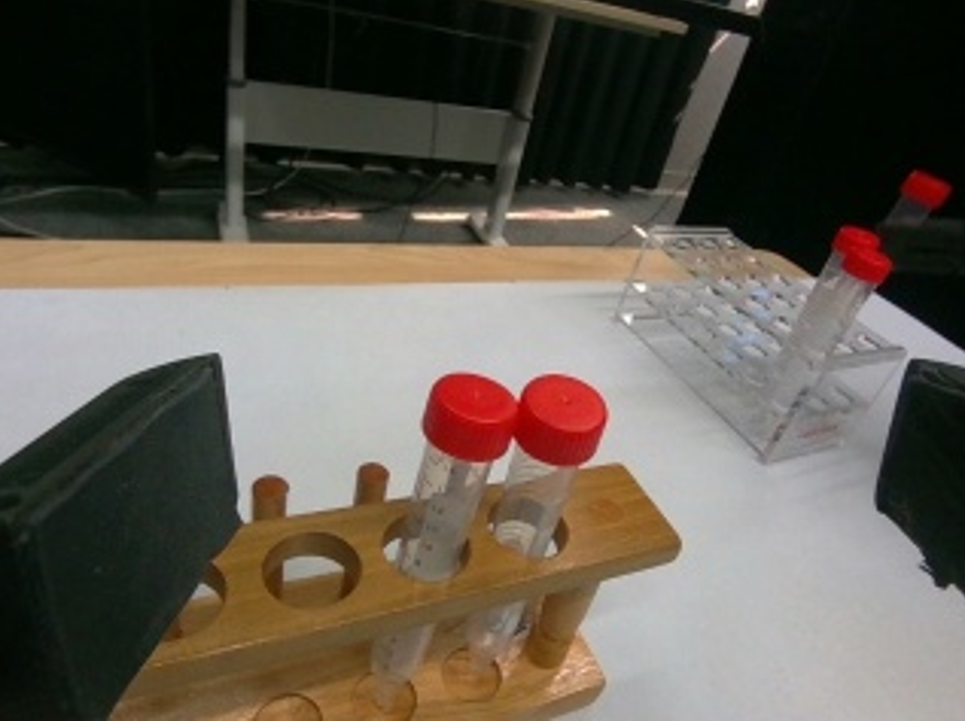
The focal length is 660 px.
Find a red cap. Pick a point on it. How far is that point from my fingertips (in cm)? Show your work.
Where the fingertips would meet: at (549, 401), depth ≈ 11.4 cm
Red cap: at (467, 421), depth ≈ 14.3 cm
Ahead = object depth − fingertip depth = 14.3 − 11.4 = 2.9 cm
Right of the fingertips ≈ -1.5 cm
Down from the fingertips ≈ 0.6 cm
Total distance = √(ahead² + right² + down²) = √(2.9² + (-1.5)² + 0.6²) = 3.3 cm
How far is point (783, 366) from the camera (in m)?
0.36
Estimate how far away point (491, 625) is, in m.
0.20
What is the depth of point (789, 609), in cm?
29.5
